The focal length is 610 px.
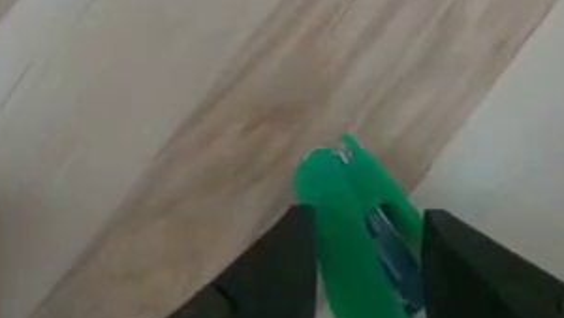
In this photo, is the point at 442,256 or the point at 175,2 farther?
the point at 175,2

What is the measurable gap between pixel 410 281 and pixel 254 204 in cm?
3.5

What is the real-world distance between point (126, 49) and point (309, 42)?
3.8cm

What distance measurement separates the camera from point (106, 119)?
0.13 m

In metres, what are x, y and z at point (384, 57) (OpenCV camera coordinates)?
(0.021, -0.021, 0.125)

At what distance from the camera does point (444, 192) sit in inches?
4.90

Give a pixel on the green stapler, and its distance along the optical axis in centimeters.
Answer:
(354, 254), 11.0 centimeters

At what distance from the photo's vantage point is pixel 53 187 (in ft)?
0.42

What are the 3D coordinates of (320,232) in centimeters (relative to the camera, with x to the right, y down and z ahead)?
(0.7, 1.3, 11.2)

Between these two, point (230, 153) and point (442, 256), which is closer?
point (442, 256)

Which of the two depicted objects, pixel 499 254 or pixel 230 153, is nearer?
pixel 499 254

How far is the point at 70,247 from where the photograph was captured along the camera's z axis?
0.13 metres

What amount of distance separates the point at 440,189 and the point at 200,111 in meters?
0.05

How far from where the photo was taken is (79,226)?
128 millimetres

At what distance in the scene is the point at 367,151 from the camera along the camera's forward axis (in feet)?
0.41

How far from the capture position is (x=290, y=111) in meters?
0.13

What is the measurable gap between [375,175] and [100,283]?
60 mm

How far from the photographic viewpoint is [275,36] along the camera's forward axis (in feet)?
0.41
